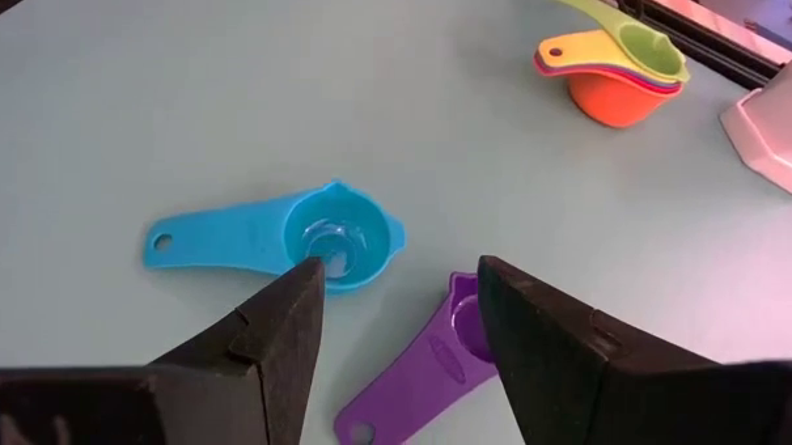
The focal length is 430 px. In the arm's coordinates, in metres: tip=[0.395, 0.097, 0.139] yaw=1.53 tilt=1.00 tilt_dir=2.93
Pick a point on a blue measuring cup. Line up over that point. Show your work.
Blue measuring cup: pixel (327, 223)
Where the gripper would land: (323, 398)
Error right in the picture: about -0.008 m
Error up in the picture: about 0.091 m
Picture right, in the arm's axes = (cos(yaw), sin(yaw)) = (cos(1.53), sin(1.53)) = (0.041, 0.999)
Picture up, in the arm's axes = (-sin(yaw), cos(yaw)) = (-0.999, 0.041)
Move = error right * picture right + error up * picture up = -0.008 * (0.041, 0.999) + 0.091 * (-0.999, 0.041) = (-0.091, -0.004) m
Goal = tip + move = (0.395, 0.097) + (-0.091, -0.004) = (0.304, 0.093) m
Length of the move = sqrt((-0.091)^2 + (-0.004)^2) = 0.091 m
Lined up already (within 0.02 m)? 0.091 >= 0.02, so no
